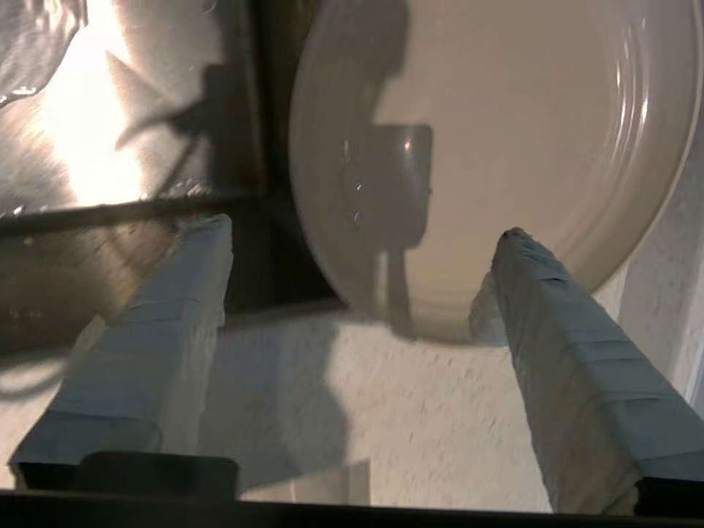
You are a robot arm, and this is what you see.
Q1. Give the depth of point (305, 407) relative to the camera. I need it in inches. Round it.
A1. around 10 in

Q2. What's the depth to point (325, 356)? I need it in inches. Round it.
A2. around 10 in

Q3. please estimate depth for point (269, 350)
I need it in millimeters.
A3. around 245 mm

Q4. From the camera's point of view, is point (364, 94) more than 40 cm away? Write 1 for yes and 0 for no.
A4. 0

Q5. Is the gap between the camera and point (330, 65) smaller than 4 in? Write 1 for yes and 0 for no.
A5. 0

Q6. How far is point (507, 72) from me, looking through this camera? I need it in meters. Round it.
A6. around 0.23 m

